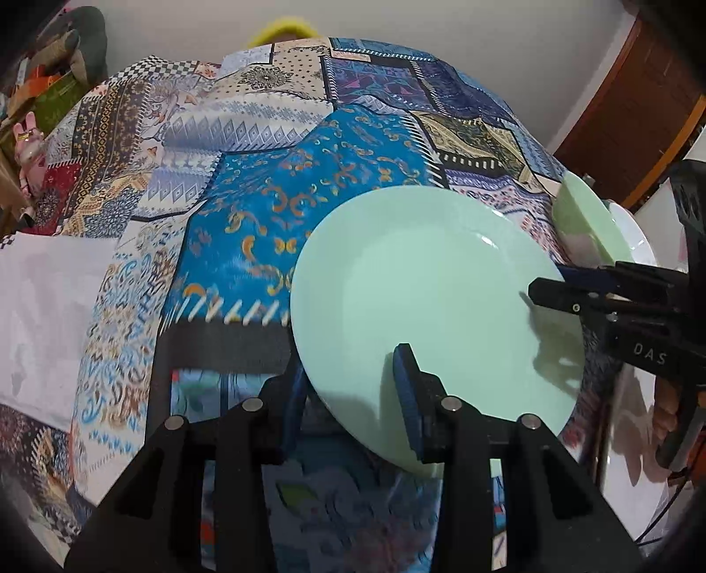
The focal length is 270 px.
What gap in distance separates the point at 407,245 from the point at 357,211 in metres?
0.04

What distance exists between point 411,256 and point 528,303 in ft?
0.29

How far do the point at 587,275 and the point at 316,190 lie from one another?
0.716 ft

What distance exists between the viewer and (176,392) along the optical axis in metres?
0.10

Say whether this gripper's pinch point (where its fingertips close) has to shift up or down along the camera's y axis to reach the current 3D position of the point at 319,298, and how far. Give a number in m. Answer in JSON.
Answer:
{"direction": "up", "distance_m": 0.028}

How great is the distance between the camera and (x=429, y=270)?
0.15m

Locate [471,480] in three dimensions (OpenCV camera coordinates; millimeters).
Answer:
(27, 45, 46)

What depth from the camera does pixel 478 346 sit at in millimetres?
135

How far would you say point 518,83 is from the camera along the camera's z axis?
44.01 inches

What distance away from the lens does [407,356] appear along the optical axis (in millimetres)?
107

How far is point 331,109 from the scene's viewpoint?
1.050ft

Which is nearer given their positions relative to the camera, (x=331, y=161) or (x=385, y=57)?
(x=331, y=161)

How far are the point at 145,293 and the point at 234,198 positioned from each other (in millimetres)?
103

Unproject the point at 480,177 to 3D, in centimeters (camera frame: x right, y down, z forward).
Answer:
(12.4, -10.5, 23.1)

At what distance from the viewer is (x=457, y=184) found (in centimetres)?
22.0

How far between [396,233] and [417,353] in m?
0.07

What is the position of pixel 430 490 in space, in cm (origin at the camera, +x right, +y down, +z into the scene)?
(3.8, 10.2, 10.1)

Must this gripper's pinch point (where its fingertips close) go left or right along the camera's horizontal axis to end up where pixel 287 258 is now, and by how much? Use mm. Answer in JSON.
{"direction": "left", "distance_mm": 37}

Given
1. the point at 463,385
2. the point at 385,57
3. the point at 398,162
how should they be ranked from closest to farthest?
the point at 463,385 < the point at 398,162 < the point at 385,57

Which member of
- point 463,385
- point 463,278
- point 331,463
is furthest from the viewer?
point 463,278

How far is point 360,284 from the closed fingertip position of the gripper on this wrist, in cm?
3.6

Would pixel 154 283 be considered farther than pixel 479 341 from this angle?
Yes

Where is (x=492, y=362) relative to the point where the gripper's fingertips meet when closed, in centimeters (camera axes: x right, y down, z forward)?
(7.7, 0.8, 0.1)

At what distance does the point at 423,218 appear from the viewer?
0.17 metres

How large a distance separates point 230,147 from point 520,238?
33.1 cm

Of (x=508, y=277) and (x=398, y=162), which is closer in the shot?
(x=508, y=277)

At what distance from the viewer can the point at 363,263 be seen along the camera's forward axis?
14.4cm
